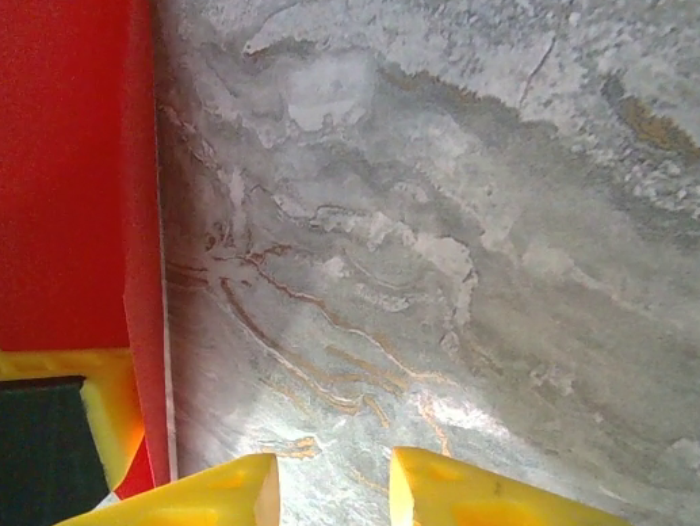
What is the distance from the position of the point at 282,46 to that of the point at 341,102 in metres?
0.021

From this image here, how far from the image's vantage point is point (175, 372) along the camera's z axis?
172 millimetres

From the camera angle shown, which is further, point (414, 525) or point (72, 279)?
point (72, 279)

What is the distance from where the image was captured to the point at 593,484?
3.69 inches

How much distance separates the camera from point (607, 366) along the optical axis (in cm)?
8.9

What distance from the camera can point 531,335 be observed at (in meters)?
0.096

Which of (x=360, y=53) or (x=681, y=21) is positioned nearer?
(x=681, y=21)

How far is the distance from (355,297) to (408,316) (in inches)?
0.55

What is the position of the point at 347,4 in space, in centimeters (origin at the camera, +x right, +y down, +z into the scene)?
(-0.1, -5.1, 10.6)

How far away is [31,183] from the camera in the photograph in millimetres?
138

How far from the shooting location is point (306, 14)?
0.113 meters

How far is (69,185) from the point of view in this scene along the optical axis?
14.1 centimetres

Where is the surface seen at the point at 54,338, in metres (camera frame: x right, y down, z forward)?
(-0.083, 0.021, 0.145)

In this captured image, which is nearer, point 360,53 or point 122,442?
point 360,53

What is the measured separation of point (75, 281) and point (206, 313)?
37 mm

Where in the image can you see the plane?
(30, 153)

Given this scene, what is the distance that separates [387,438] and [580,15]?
9.1 cm

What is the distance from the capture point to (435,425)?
4.42 inches
